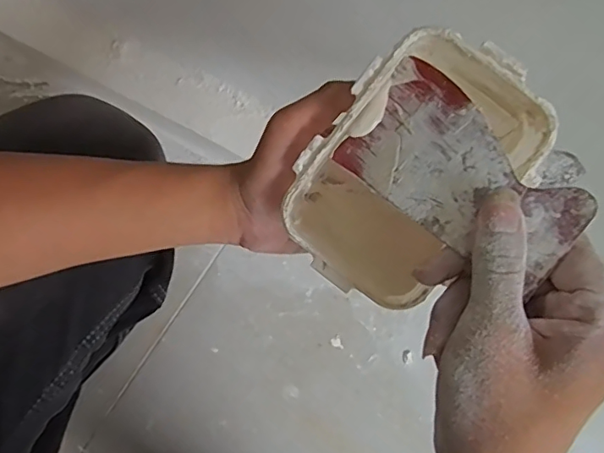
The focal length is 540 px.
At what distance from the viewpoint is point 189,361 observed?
2.356 feet

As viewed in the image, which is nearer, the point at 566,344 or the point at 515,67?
the point at 566,344

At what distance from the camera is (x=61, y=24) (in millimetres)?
795

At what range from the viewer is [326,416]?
2.286 ft

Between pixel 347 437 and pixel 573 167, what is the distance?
18.53 inches

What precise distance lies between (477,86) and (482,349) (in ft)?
0.549

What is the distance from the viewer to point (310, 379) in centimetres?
70.8

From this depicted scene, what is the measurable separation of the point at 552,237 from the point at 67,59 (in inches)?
30.91

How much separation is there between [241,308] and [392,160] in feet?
1.613

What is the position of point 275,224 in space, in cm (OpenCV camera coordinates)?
(-1.6, -0.1, 33.4)

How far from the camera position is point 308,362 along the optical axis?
713 millimetres

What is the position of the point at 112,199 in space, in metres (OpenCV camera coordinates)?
(-0.112, -0.016, 0.318)

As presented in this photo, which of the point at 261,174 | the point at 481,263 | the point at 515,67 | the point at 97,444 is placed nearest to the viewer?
the point at 481,263

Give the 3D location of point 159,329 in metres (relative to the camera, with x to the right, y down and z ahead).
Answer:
(-0.192, 0.138, 0.731)

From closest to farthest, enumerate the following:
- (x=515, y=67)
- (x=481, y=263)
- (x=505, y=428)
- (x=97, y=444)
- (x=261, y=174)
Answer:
(x=505, y=428), (x=481, y=263), (x=515, y=67), (x=261, y=174), (x=97, y=444)

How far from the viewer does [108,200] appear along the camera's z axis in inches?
12.49

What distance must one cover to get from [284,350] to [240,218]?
1.384 feet

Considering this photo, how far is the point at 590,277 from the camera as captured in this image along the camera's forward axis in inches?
8.88

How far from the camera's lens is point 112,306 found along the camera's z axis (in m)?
0.391

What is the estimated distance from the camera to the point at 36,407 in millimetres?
368

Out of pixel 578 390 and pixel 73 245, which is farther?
pixel 73 245

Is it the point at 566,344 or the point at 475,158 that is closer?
the point at 566,344

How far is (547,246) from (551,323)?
35mm
